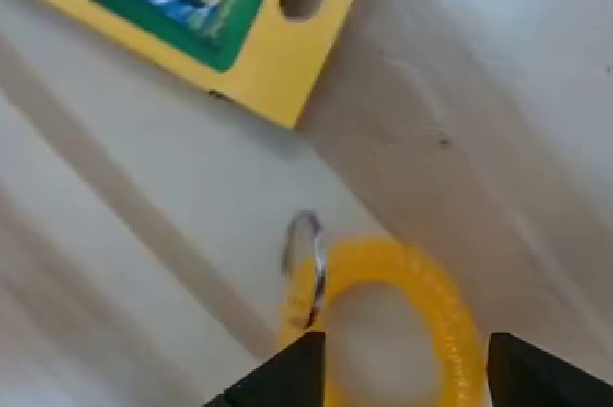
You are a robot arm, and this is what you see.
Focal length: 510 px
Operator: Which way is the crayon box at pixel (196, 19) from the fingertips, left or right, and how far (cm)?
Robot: 4 centimetres left, more or less.
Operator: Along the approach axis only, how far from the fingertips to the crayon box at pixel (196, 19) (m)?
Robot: The crayon box at pixel (196, 19) is 0.01 metres ahead.
